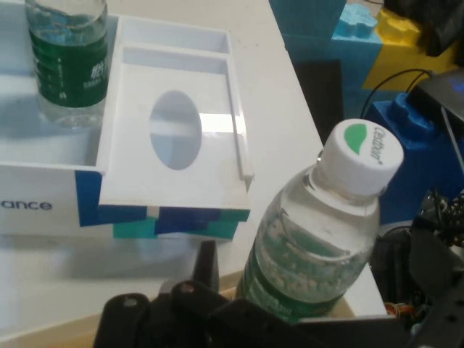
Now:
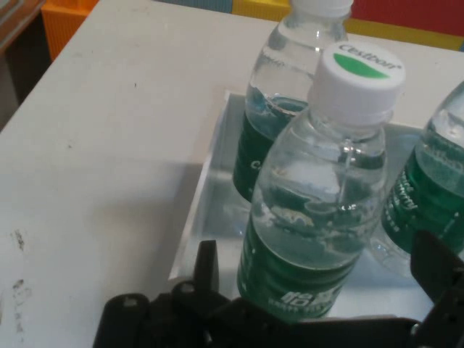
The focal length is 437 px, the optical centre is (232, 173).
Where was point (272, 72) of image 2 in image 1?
out of view
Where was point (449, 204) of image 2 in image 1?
[52, 52]
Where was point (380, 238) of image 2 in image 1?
[40, 97]
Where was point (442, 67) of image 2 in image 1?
out of view
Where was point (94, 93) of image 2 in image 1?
out of view
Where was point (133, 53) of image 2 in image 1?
out of view
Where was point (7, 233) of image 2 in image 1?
out of view
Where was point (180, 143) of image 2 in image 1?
out of view
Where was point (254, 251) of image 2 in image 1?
moved
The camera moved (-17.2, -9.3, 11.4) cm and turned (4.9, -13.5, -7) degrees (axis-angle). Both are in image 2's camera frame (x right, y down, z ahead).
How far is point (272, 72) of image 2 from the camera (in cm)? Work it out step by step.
Match in image 1: out of view, so can't triangulate
Depth by eye ≈ 25.2 cm
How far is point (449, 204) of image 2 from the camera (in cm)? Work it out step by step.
Match in image 1: (52, 52)
Lens distortion: small
Corrected for the turn = (52, 52) rotated by (-4.9, 13.5, 7) degrees = (178, 84)
Disparity in x = 178 − 449 = -271 px
Pixels from centre = 178 − 232 = -54 px
Depth = (focal length × move right − pixels from centre × move ahead) / disparity = (437 × (-17.2) − (-54) × 11.4) / (-271) = (-7516.4 − (-615.6)) / (-271) = -6900.8 / (-271) = 25.5 cm
